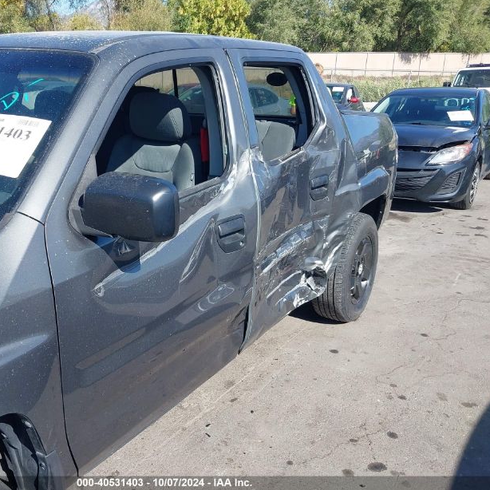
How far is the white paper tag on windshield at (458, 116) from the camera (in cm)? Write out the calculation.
Edge pixels: (448, 115), (473, 115)
Physical size ≈ 35.7 cm
Apparent size = 473 - 448 = 25 px
Focal length ≈ 590 px
Distance from the camera = focal length × physical size / apparent size = 590 × 35.7 / 25 = 842.5 cm
